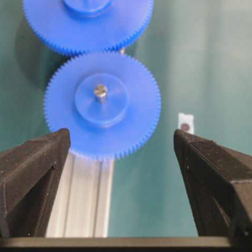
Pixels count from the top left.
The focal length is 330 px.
How far away does the shaft at (100, 93) sit from the point where this was shot? Tell me briefly.

It's 328 mm away.

How far into the scene is the spot at (111, 101), counting from the camera? Tell me briefly.

I'd say 341 mm.

Estimate the real-world distance between the spot at (123, 32) and the shaft at (100, 93). Tell me briefly.

I'd say 97 mm.

What is the depth value of the spot at (5, 177)? Tell me briefly.

The depth is 97 mm.

Which has more distance from the camera: the spot at (203, 224) or the spot at (168, 50)? Tell me briefly.

The spot at (168, 50) lies farther out.

What's the distance to the spot at (149, 90) from the camera position? Tell me briefly.

The spot at (149, 90) sits about 356 mm away.

how far apart the spot at (18, 85) and the spot at (111, 101)
Tell me briefly.

Close to 146 mm.

How far back from the lens is the spot at (18, 85)? Tell me briefly.

I'd say 420 mm.

